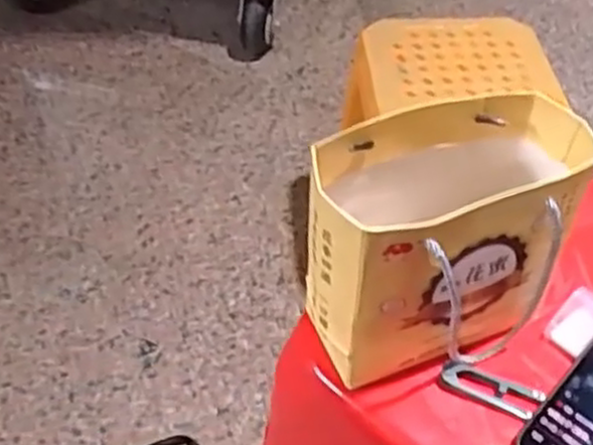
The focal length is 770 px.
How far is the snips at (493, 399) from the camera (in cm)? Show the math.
Edges: (442, 368), (537, 405)
True size ≈ 6.6 cm
Size in pixels = √((537 - 442)² + (405 - 368)²) = 102 px
Depth = focal length · true size / size in pixels = 770 · 6.6 / 102 = 49.8 cm
